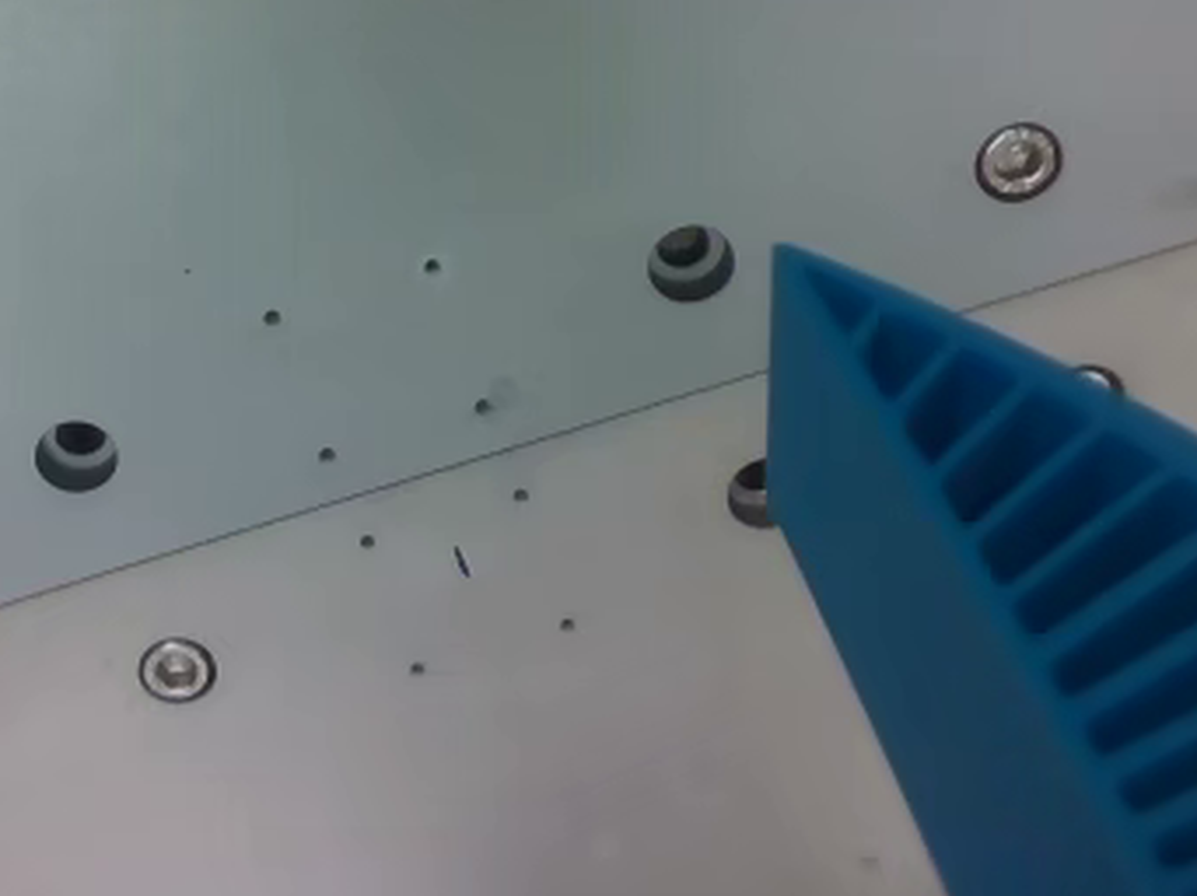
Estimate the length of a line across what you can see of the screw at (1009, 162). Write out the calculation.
Physical span ≈ 2.0 cm
Opposite edges: (974, 162), (1062, 162)
Span in pixels = 1062 − 974 = 88 px
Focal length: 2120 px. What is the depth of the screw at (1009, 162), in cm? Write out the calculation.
Distance = focal length × physical span / span in pixels = 2120 × 2.0 / 88 = 48.2 cm
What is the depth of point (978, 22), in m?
0.472
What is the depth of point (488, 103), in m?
0.477
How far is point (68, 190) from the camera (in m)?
0.484
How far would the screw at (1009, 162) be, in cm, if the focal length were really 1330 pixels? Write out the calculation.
Distance = focal length × physical span / span in pixels = 1330 × 2.0 / 88 = 30.2 cm
